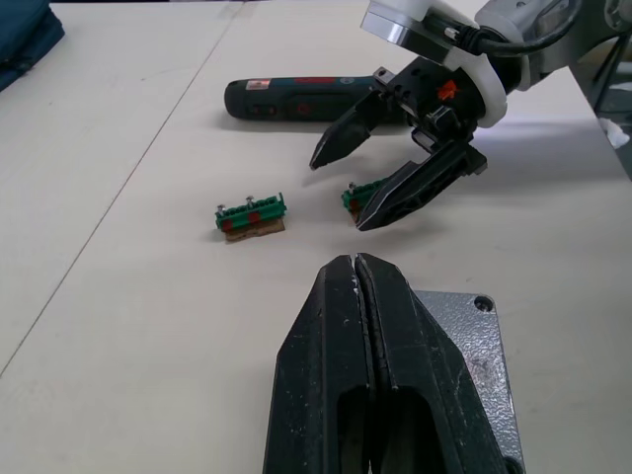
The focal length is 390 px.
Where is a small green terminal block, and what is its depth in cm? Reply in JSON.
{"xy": [260, 217], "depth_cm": 25.7}
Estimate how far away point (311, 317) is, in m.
0.071
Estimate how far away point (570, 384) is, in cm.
17.6
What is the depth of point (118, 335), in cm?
21.8
